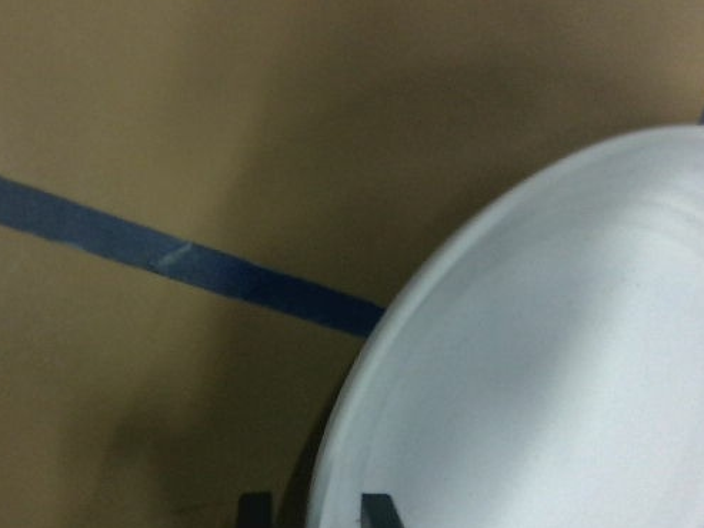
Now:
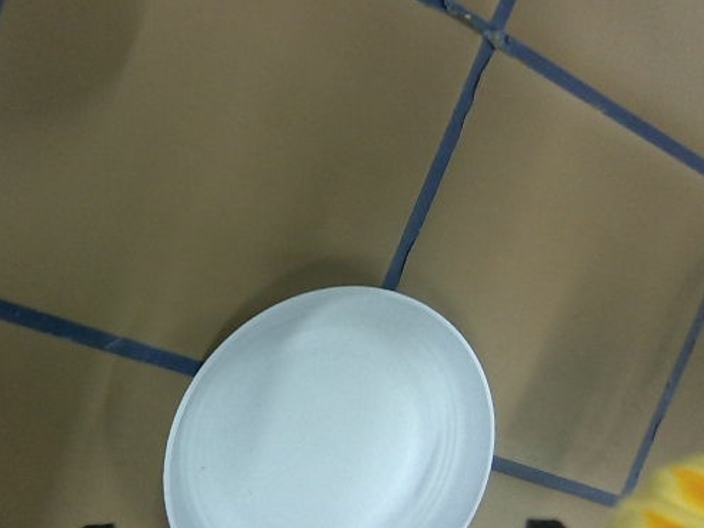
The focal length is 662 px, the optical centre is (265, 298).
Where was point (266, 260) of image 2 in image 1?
[491, 82]
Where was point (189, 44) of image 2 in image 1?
out of view
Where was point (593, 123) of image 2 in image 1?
out of view
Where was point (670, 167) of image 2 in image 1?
out of view
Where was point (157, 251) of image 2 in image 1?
[275, 50]
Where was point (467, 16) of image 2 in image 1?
out of view
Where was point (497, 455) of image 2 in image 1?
out of view
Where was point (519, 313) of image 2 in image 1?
out of view
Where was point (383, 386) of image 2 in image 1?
[673, 340]
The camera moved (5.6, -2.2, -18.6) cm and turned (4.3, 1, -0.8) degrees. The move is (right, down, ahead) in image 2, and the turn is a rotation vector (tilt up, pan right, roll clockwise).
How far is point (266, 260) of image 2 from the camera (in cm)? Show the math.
In image 1: (491, 82)
Lens distortion: small
With the camera's turn undone = (491, 82) rotated by (-4.3, -1, 0.8) degrees = (476, 140)
Disparity in x = 476 - 266 = 210 px
Pixels from centre = 476 - 265 = 211 px
Depth = (focal length * move right - pixels from centre * move ahead) / disparity = (662 * 5.6 - 211 * (-18.6)) / 210 = (3707.2 - (-3924.6)) / 210 = 7631.8 / 210 = 36.3 cm
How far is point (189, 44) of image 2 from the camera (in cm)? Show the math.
In image 1: out of view, so can't triangulate
Estimated depth: about 32.9 cm
